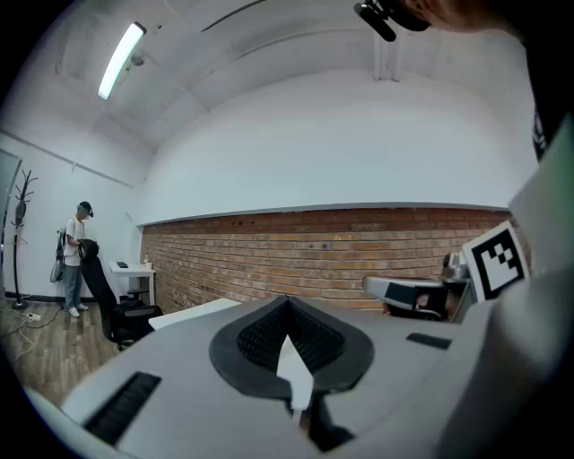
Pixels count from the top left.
the table at <193, 311> camera depth - 69 cm.
point <261, 289> camera depth - 91 cm.
point <407, 187> camera depth - 61 cm.
point <363, 188> camera depth - 69 cm.
